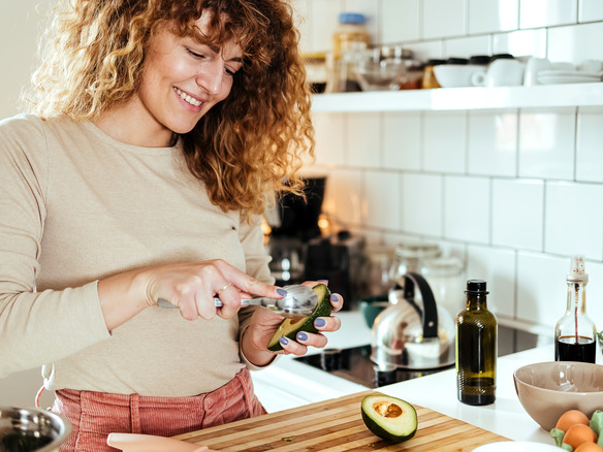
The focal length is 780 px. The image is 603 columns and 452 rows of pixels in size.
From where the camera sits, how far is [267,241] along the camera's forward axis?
2402 millimetres

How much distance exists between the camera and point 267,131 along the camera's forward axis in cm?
154

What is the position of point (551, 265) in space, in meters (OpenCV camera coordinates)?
(0.62, 0.10, 1.96)

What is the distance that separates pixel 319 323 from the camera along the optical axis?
127cm

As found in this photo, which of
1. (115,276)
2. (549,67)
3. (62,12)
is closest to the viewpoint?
(115,276)

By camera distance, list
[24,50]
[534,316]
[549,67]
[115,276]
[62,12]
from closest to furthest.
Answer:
[115,276]
[62,12]
[549,67]
[534,316]
[24,50]

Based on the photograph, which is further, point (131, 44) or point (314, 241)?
point (314, 241)

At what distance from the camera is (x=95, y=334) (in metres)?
1.08

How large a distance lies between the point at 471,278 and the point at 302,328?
3.30ft

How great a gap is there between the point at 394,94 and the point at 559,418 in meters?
1.02

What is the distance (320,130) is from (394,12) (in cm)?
53

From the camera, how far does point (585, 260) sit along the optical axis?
6.18ft

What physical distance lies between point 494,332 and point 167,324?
0.56m

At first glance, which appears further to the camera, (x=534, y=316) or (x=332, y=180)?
(x=332, y=180)

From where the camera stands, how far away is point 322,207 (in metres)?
2.66

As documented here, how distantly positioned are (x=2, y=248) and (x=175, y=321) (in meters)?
0.32

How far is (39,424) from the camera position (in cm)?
90

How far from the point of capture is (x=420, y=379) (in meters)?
1.53

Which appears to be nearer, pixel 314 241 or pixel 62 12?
pixel 62 12

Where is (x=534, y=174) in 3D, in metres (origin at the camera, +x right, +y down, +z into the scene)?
(0.58, -0.13, 1.99)

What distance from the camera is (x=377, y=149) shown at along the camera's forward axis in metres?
2.46

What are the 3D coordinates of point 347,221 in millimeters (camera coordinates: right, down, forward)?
(153, -16, 2627)

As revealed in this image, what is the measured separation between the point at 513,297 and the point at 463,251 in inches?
8.2
